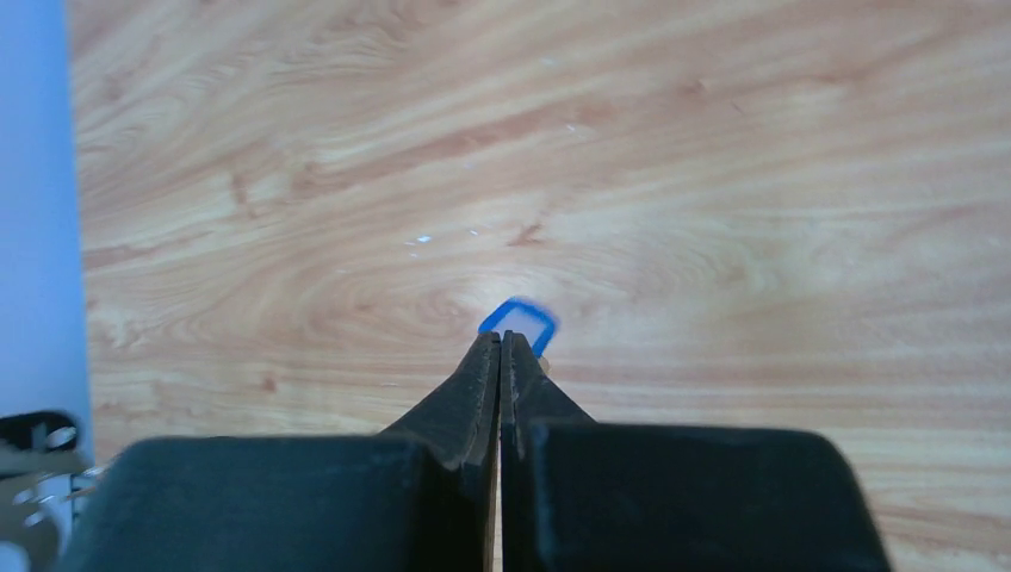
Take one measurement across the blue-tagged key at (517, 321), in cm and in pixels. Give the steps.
Real span ≈ 3.7 cm
Edges: (494, 312), (552, 336)
Span in the image = √((552 − 494)² + (336 − 312)²) = 63 px
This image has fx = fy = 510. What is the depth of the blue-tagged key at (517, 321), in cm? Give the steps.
Depth = focal length × real span / span in the image = 510 × 3.7 / 63 = 30.0 cm
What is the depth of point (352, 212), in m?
0.359
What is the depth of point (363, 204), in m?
0.353
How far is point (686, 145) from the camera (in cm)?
24.2
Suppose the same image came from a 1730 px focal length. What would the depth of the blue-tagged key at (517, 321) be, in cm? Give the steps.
Depth = focal length × real span / span in the image = 1730 × 3.7 / 63 = 101.6 cm
